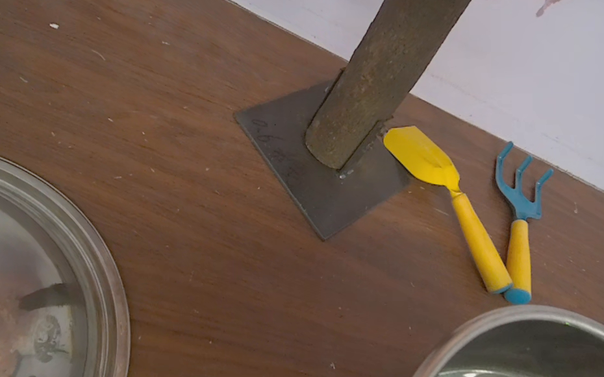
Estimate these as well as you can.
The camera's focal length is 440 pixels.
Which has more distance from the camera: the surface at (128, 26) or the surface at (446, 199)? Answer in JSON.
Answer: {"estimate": "surface at (446, 199)"}
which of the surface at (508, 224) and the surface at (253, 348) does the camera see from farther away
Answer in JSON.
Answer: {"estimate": "surface at (508, 224)"}
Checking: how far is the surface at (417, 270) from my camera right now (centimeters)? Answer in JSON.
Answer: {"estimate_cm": 46.2}
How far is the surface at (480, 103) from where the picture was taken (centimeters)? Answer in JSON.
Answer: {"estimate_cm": 60.9}
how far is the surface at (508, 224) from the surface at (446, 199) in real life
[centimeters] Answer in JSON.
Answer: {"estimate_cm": 8.5}
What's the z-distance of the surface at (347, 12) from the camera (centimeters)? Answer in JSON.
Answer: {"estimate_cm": 54.3}
